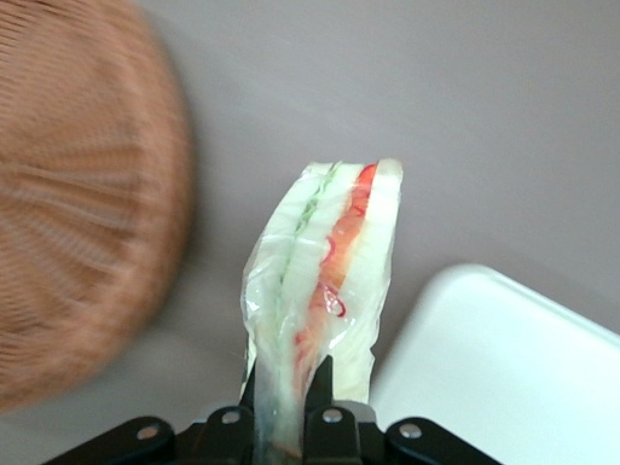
<question>Let me know the depth of the sandwich near (322, 284).</question>
<answer>151 mm</answer>
<question>is the basket near (42, 182) closer than 530 mm to the camera
Return a boolean.</question>
<answer>true</answer>
<question>The spot at (196, 342) — depth?</question>
<answer>324 mm</answer>
<question>Between the spot at (161, 440) and the spot at (208, 207), which is at greater depth?</question>
<answer>the spot at (208, 207)</answer>
